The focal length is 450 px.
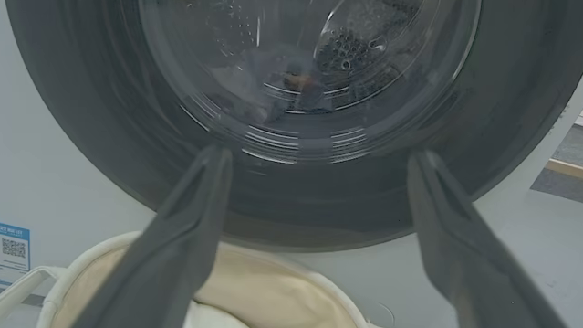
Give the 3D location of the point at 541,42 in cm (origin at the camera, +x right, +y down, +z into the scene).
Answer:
(21.6, -10.4, 36.3)

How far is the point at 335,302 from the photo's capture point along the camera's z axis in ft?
1.72

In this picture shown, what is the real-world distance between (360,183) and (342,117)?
0.251 ft

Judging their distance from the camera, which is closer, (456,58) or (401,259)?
(456,58)

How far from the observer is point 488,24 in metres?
0.38

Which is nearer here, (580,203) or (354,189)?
(354,189)

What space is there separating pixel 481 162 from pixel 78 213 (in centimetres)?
44.3

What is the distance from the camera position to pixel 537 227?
1112 millimetres

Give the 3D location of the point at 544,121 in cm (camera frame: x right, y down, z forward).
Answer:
(23.5, -3.8, 39.9)

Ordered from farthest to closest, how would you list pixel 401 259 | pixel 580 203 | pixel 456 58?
pixel 580 203, pixel 401 259, pixel 456 58

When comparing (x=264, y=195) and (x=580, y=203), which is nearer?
(x=264, y=195)

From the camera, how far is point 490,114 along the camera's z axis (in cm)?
40.8

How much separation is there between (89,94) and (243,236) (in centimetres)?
20.3

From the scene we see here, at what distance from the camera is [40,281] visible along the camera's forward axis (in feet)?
1.64

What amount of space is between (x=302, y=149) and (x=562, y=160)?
3.585 feet

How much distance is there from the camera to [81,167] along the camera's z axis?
499 millimetres

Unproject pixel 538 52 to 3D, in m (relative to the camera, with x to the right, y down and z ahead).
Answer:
(0.216, -0.096, 0.368)

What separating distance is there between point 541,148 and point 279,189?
0.28 m

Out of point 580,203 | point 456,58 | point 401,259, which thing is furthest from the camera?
point 580,203

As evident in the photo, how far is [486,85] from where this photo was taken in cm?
39.9

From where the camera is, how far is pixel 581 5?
33.4 cm

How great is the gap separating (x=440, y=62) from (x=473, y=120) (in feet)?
0.21

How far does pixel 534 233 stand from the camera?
1.08 metres
